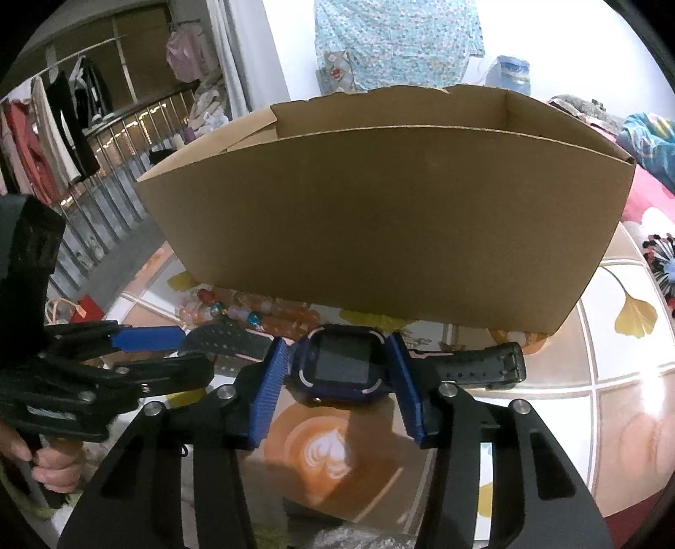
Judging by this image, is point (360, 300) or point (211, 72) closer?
point (360, 300)

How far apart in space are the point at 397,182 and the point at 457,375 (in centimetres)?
9.8

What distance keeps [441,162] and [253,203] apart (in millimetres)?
88

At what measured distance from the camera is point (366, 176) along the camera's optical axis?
0.090m

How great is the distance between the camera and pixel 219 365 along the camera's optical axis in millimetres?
156

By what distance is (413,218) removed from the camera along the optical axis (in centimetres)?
9.8

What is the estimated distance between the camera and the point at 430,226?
9.8 cm

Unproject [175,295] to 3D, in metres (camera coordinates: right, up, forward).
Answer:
(-0.156, -0.016, 0.220)

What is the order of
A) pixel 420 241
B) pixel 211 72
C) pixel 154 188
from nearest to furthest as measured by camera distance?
pixel 420 241, pixel 154 188, pixel 211 72

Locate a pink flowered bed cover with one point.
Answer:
(650, 199)

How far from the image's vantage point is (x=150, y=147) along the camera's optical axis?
183.0 cm

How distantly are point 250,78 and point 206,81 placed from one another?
609mm

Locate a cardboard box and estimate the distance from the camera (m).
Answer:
(380, 220), 0.104 m

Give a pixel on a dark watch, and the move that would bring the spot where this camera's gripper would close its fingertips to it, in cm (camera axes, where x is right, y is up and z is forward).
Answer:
(342, 363), offset (0.3, -0.6, -0.2)

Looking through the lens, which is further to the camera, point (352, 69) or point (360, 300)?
point (352, 69)

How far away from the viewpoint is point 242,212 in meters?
0.128

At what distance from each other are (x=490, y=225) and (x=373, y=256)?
57 millimetres

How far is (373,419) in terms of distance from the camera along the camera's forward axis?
0.116 meters

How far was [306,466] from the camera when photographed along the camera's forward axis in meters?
0.105

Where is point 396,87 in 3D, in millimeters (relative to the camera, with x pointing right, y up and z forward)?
(70, 217, 229)
